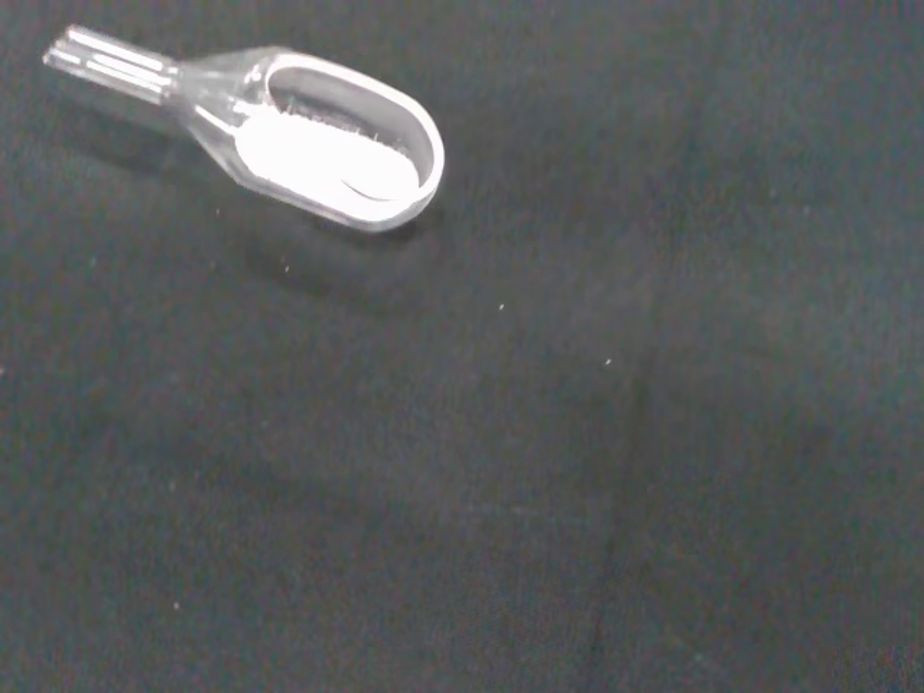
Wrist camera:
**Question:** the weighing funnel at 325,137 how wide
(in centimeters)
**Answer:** 3.2 cm

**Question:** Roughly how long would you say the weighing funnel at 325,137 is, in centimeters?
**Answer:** 10.9 cm

